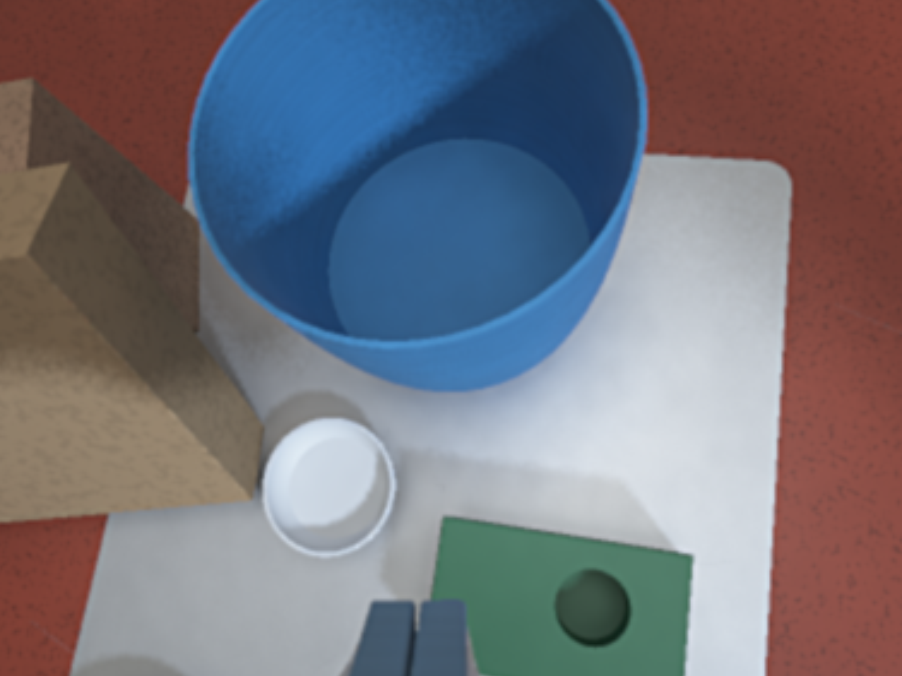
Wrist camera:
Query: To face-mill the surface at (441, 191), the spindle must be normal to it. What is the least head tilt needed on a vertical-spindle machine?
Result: Roughly 0°
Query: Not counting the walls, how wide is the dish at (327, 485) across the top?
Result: Roughly 4.8 centimeters
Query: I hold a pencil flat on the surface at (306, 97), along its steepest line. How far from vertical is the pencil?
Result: Roughly 2°
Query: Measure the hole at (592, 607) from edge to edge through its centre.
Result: Roughly 2.4 centimeters
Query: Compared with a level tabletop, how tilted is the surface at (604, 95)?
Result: Roughly 89°
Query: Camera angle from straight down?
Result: Roughly 17°
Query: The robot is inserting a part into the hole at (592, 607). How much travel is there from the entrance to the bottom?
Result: Roughly 1.8 centimeters
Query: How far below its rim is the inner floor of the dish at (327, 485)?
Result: Roughly 1.1 centimeters
